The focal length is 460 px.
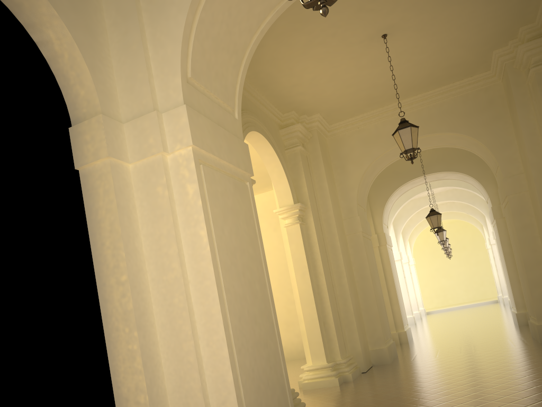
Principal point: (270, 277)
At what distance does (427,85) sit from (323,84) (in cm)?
289

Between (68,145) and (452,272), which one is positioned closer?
(68,145)

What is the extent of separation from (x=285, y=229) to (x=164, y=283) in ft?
23.2

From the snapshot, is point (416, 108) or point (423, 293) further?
point (423, 293)

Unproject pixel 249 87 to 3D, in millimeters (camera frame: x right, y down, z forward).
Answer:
(-446, -3948, 9652)

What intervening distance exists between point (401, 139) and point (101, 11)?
5.52 metres

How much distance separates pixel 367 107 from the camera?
1193 cm

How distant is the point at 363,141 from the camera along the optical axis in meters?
12.5

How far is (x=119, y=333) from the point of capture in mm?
4465

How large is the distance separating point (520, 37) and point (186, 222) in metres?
9.07

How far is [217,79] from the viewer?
5407mm

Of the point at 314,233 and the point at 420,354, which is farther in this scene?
the point at 420,354

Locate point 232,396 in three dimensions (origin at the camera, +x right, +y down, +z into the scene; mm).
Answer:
(-373, 1136, 4444)

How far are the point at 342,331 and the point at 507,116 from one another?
6.54 meters

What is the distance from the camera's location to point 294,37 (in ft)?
27.3

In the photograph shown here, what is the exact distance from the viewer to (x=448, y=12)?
8452 mm

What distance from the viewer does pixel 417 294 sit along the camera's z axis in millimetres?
32212

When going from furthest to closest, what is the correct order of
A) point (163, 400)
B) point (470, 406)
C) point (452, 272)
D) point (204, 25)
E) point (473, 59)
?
1. point (452, 272)
2. point (473, 59)
3. point (470, 406)
4. point (204, 25)
5. point (163, 400)

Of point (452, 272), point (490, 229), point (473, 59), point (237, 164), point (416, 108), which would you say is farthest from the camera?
point (452, 272)

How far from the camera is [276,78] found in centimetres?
964

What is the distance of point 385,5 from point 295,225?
15.7ft

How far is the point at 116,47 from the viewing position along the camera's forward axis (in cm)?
489

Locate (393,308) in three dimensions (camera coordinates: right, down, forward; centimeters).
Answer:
(436, 111, 1656)
